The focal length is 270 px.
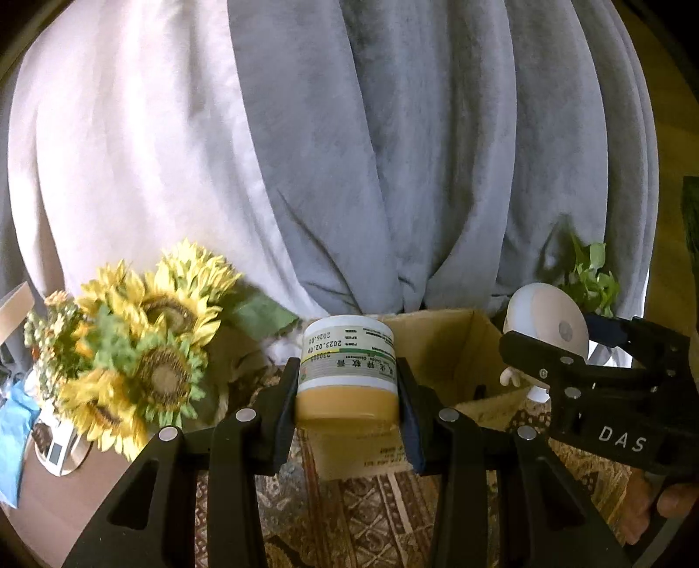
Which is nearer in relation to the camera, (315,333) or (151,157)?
(315,333)

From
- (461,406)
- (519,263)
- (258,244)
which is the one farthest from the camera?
(519,263)

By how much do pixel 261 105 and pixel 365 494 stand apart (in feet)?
1.56

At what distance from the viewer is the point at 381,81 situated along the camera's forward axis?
0.22 metres

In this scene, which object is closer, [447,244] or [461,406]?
[461,406]

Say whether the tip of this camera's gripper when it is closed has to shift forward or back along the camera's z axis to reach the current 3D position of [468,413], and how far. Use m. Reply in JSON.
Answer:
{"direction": "forward", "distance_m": 0.078}

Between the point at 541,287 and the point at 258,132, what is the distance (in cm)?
33.7

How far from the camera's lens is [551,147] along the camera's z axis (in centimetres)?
25.1

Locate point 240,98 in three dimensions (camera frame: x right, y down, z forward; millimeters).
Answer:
(-138, -256, 258)

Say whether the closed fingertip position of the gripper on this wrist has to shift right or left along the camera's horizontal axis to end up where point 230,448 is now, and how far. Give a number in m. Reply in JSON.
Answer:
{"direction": "left", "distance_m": 0.031}

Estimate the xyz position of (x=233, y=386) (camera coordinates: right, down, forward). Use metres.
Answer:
(-0.183, 0.146, 0.393)

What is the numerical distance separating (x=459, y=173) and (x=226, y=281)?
0.30m

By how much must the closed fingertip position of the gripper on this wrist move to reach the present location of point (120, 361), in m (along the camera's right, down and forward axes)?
(-0.160, 0.012, 0.005)

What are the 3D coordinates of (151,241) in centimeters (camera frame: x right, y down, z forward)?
(-25.1, -7.1, 27.6)

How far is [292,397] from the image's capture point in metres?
0.09

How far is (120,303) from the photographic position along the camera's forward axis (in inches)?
6.34

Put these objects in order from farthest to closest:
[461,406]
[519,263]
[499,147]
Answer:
[519,263] > [499,147] > [461,406]

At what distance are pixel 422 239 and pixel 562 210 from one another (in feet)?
0.75

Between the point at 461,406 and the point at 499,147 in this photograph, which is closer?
the point at 461,406

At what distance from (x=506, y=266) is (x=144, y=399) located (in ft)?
1.75

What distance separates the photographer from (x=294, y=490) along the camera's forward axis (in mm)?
258

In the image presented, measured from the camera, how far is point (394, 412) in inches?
3.38

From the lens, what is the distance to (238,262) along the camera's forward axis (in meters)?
0.31

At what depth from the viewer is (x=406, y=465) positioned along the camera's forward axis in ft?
0.86

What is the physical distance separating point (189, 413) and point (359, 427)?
0.14 m

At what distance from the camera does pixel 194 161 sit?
22.6cm

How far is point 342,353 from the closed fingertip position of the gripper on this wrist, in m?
0.04
